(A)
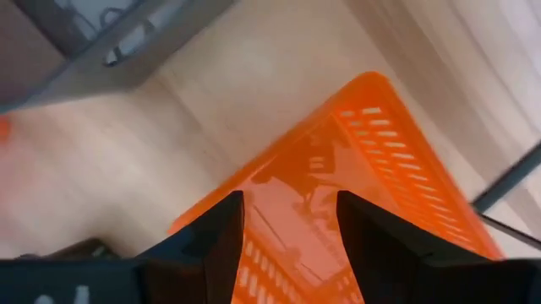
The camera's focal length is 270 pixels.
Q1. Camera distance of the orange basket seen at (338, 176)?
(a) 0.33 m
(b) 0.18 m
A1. b

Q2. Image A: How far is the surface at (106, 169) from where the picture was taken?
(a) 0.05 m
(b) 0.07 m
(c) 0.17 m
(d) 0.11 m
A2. c

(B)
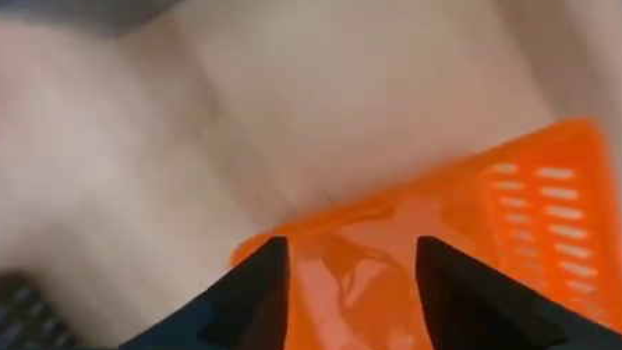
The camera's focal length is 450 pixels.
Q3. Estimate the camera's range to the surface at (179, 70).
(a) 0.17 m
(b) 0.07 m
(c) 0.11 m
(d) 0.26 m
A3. a

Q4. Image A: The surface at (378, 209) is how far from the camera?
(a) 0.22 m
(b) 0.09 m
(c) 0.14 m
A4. b

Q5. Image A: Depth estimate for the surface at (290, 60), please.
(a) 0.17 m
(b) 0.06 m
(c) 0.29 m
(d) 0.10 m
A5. a

